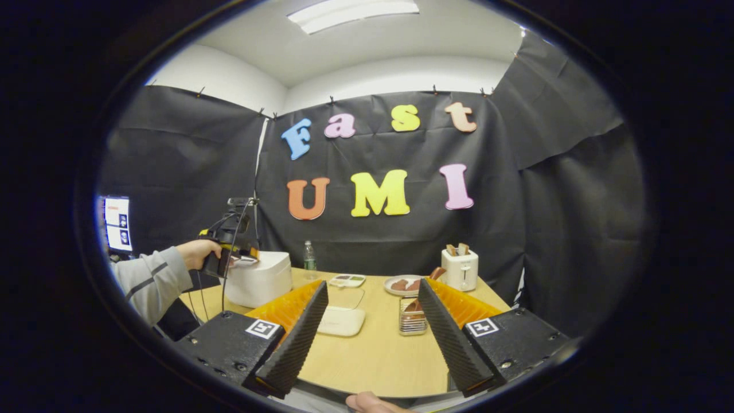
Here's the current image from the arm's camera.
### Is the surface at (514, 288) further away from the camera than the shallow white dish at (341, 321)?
Yes

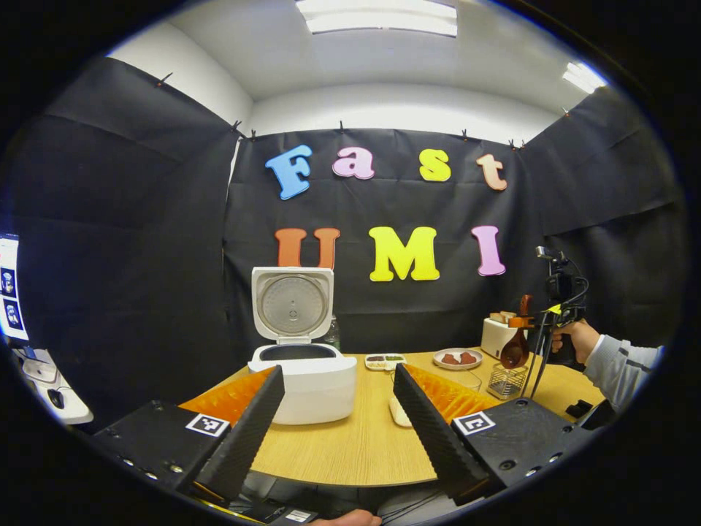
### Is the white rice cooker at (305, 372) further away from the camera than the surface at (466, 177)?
No

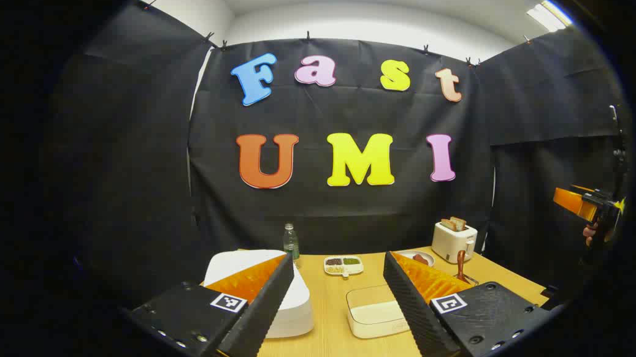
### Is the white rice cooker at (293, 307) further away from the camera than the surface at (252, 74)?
No

